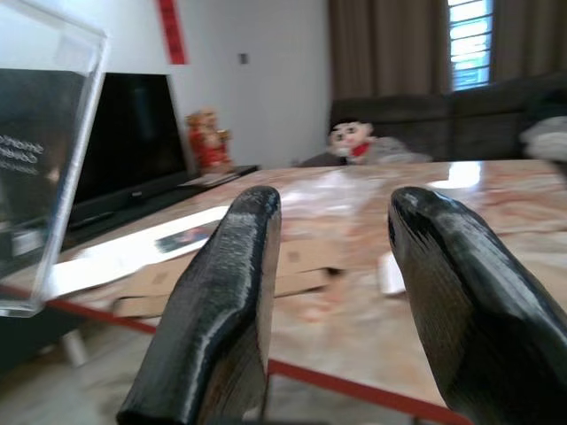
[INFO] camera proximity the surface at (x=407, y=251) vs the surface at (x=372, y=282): surface at (x=407, y=251)
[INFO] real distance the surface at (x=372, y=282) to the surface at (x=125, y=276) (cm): 35.9
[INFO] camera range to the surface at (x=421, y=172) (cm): 93.3
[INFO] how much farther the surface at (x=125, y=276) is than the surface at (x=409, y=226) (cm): 45.5
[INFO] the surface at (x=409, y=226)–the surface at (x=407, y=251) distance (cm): 0.7
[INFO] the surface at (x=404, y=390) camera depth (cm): 27.1
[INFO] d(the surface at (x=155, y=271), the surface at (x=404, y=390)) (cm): 38.5
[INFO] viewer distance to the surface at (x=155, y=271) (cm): 53.1
